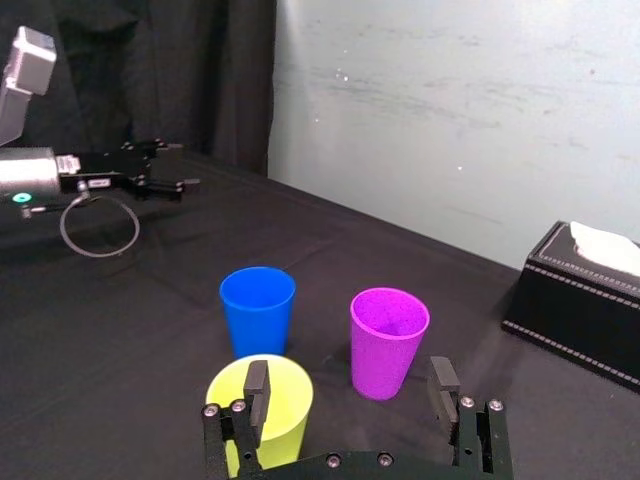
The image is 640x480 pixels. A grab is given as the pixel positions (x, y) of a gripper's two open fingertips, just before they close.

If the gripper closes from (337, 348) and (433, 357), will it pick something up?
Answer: Yes

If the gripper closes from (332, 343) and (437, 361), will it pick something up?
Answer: Yes

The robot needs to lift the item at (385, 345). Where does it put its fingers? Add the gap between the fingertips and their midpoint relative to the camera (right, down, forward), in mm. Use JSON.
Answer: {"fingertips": [[335, 328], [435, 350]], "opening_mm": 85, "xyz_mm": [51, 79, 334]}

